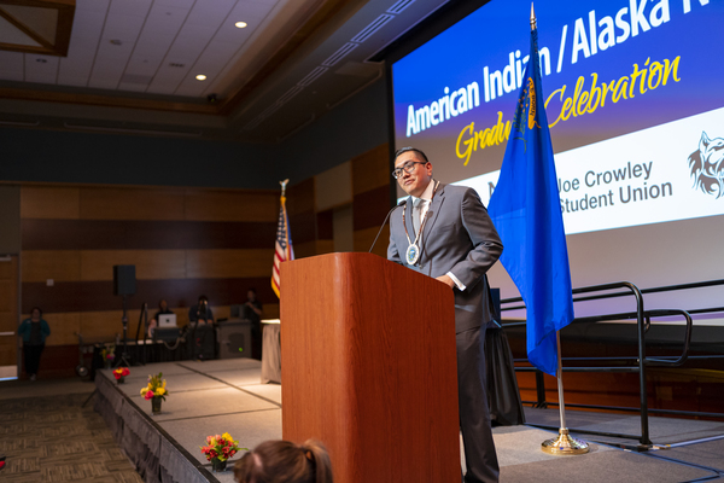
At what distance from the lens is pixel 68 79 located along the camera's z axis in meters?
9.54

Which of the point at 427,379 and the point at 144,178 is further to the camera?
the point at 144,178

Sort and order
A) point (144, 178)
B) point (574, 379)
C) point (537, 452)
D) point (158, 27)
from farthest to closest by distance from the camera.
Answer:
point (144, 178)
point (158, 27)
point (574, 379)
point (537, 452)

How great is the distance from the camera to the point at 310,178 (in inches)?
436

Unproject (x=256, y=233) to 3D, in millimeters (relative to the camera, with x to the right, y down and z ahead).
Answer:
(-2234, -166, 12820)

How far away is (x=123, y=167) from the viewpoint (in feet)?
37.6

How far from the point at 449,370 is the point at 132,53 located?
8045 millimetres

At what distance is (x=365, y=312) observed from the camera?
1842 mm

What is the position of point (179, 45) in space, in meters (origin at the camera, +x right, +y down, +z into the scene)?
(-2.51, -2.69, 8.31)

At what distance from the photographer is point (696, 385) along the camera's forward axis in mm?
4215

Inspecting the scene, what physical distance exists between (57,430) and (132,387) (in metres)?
0.83

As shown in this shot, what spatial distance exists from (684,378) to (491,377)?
2419mm

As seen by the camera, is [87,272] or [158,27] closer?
[158,27]

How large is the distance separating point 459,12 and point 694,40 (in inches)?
114

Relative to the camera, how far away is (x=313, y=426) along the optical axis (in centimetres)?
200

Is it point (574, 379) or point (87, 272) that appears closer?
point (574, 379)

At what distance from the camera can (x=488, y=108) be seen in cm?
567

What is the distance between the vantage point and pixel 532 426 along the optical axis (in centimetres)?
365

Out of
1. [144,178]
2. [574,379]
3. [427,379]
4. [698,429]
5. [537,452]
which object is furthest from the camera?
[144,178]

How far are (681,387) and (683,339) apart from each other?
23.1 inches

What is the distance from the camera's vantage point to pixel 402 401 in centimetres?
189

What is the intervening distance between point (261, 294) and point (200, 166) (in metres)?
2.89

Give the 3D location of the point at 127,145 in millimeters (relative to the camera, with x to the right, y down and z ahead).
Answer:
(-4452, -1820, 11492)
